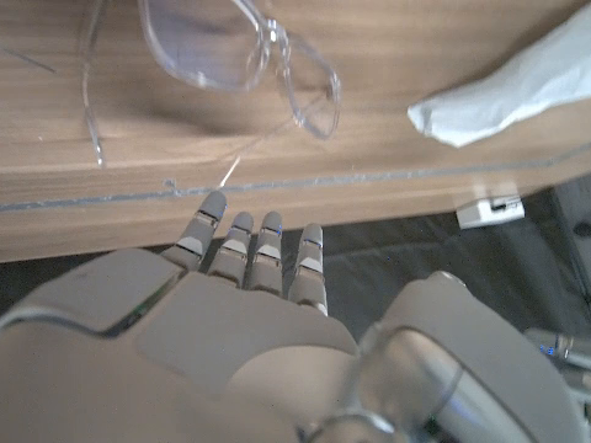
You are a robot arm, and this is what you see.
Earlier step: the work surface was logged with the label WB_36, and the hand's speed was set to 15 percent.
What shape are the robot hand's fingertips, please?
Rounded, tapering tips
Looking at this photo, is the point at (542,220) or the point at (334,234) farther from where the picture was taken?
That's the point at (542,220).
Going by depth from the camera, is the point at (31,167) the nearer one relative to the point at (430,202)? (yes/no)
Yes
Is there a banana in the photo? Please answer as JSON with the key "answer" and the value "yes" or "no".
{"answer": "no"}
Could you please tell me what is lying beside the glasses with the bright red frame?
The glasses' frame is clear, not red.
In this image, is the tissue seen at (542,80) over 4 inches away from the camera? (yes/no)
Yes
Please estimate how far the point at (480,97) lies from the point at (491,286).
I'd say 24.7 inches.
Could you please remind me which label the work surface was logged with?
The work surface was logged with the label WB_36.
